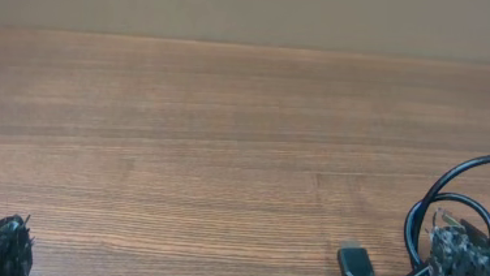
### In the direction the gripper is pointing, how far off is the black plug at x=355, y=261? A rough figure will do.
14 cm

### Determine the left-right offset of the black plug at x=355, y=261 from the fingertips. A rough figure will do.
right by 8 cm

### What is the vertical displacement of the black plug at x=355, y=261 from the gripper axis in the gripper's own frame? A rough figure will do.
down by 16 cm

